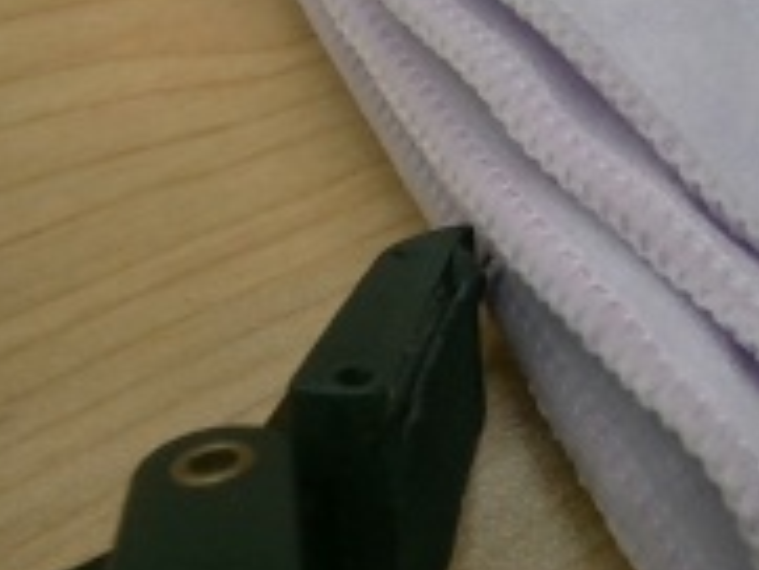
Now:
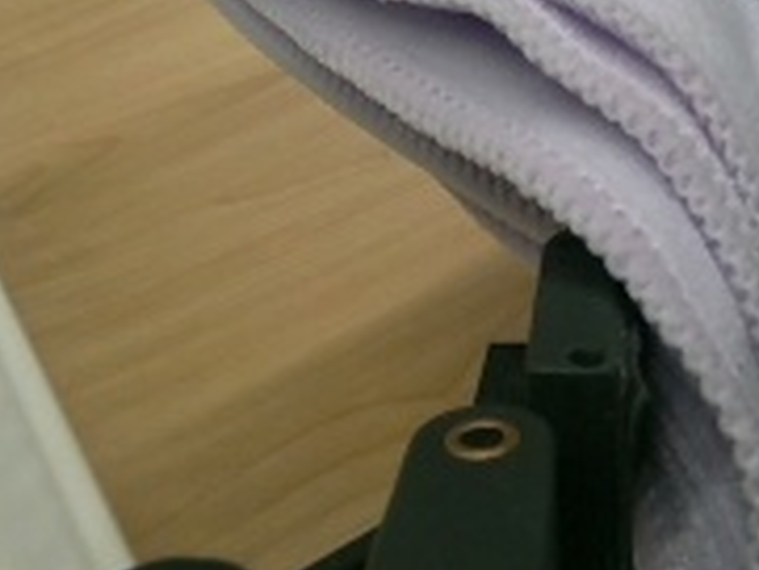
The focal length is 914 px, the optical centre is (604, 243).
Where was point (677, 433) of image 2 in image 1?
moved
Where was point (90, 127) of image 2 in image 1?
out of view
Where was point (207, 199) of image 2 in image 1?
out of view
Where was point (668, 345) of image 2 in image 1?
moved
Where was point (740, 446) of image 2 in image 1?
moved
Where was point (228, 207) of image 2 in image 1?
out of view
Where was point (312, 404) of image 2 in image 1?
out of view
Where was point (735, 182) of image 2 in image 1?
moved
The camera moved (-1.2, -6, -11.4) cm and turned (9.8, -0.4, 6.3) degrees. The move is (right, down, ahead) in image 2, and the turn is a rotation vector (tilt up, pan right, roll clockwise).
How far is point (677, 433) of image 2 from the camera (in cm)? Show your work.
Match in image 1: it moved, so can't triangulate
Estimated depth ≈ 9.1 cm
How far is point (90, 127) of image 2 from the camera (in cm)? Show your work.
Match in image 1: out of view, so can't triangulate
Estimated depth ≈ 32.7 cm
